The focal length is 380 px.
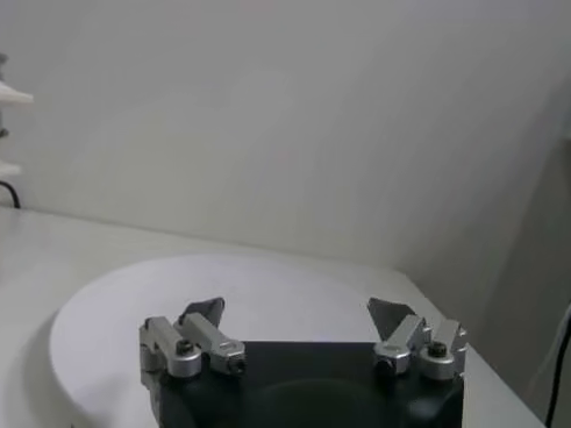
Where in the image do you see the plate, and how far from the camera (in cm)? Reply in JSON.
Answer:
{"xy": [254, 291], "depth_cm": 46.2}

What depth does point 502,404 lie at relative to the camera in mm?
350

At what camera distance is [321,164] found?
2.061 feet

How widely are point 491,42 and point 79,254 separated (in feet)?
2.226

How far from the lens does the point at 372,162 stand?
634 mm

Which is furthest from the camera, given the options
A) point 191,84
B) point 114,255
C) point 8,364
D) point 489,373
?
point 191,84

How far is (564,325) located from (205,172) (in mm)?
559

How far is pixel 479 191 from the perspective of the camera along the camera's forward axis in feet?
2.173

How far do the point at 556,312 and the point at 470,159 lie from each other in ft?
1.208

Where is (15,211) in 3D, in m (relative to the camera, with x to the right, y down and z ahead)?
(-0.432, -0.005, 0.598)

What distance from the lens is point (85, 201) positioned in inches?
24.30

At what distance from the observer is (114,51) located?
1.852ft

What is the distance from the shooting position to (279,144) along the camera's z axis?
0.614 meters

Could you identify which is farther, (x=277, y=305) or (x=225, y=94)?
(x=225, y=94)

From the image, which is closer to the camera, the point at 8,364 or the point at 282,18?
the point at 8,364

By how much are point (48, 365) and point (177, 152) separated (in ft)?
1.268

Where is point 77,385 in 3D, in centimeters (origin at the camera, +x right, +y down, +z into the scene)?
(-13.0, 10.7, 23.4)

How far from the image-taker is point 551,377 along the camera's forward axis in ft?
1.783
